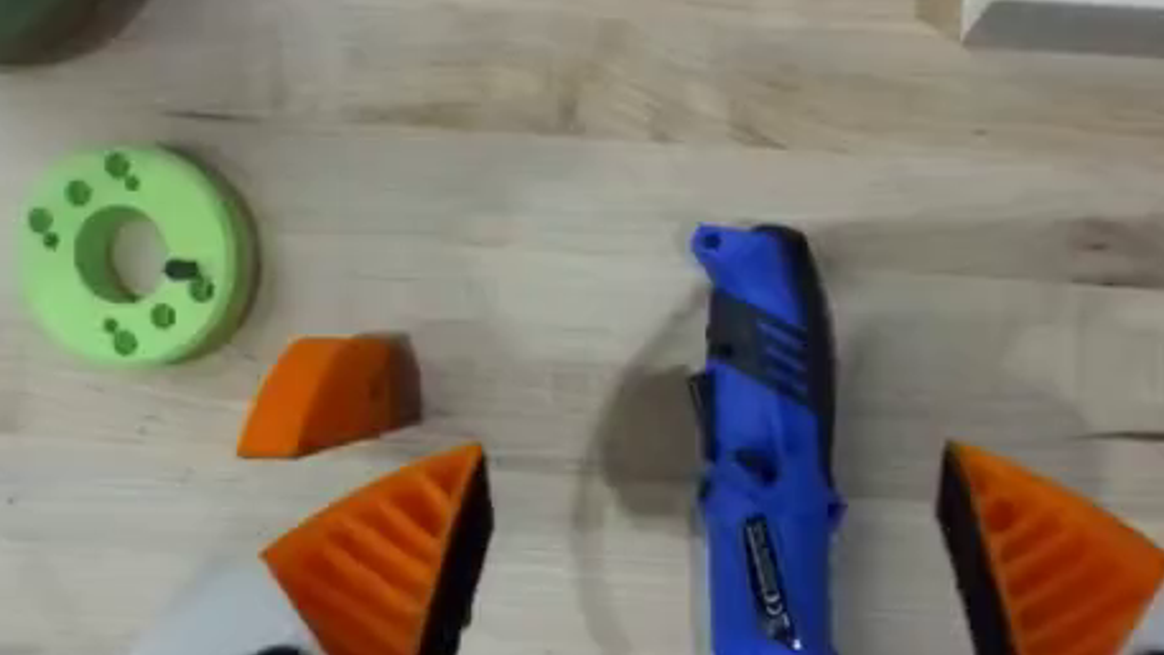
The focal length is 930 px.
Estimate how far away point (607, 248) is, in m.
0.376
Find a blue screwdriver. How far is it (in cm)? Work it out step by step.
Pixel: (767, 383)
Edge pixels: (703, 520), (840, 513)
Span in pixels = sqrt((840 - 703)^2 + (520 - 513)^2) = 137 px
Real span: about 5.3 cm
Distance from the camera = focal length * real span / span in pixels = 930 * 5.3 / 137 = 36.0 cm
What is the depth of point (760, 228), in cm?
34.0
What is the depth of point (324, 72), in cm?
37.5
